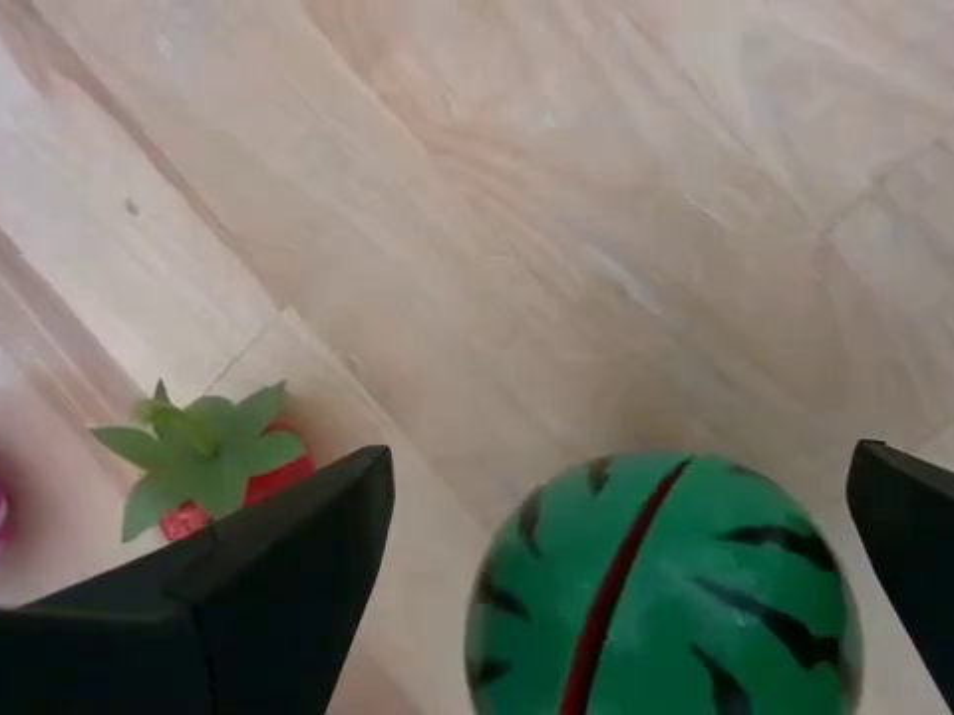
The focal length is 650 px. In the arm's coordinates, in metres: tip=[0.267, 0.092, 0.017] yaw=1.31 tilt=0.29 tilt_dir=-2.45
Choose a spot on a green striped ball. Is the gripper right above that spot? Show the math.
Green striped ball: at (664, 584)
Spot straight below the gripper: (618, 471)
Offset right in the picture: about 0.009 m
Offset up in the picture: about -0.010 m
Picture right, in the arm's axes = (cos(yaw), sin(yaw)) = (cos(1.31), sin(1.31)) = (0.258, 0.966)
Picture up, in the arm's axes = (-sin(yaw), cos(yaw)) = (-0.966, 0.258)
Move = offset right * picture right + offset up * picture up = 0.009 * (0.258, 0.966) + (-0.010) * (-0.966, 0.258) = (0.012, 0.006) m
Target = tip + move = (0.267, 0.092) + (0.012, 0.006) = (0.279, 0.098) m
Length of the move = sqrt(0.012^2 + 0.006^2) = 0.013 m
Lined up (within 0.02 m)? 0.013 < 0.02, so yes
